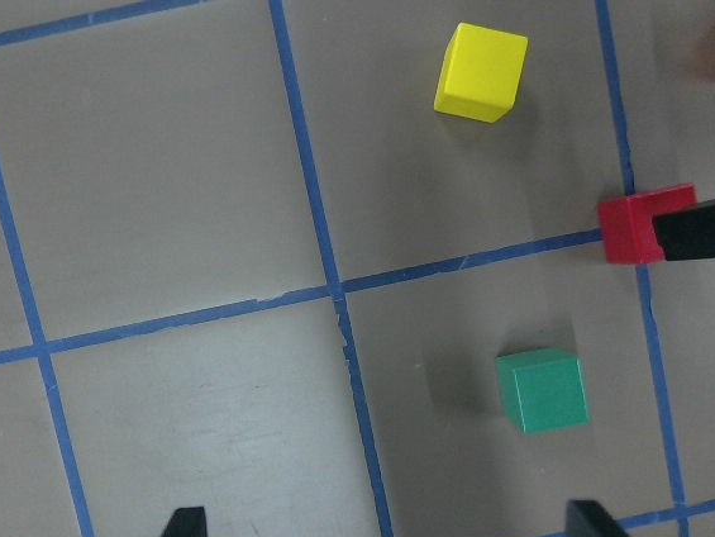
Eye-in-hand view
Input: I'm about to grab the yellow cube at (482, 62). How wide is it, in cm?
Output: 5.2 centimeters
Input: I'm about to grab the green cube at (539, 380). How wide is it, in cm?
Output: 6.1 centimeters
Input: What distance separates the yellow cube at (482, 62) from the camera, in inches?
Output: 15.7 inches
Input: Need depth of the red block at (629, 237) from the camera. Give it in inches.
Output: 16.6 inches
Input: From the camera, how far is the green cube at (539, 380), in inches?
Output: 16.7 inches
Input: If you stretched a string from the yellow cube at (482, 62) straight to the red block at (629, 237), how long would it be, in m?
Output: 0.163 meters
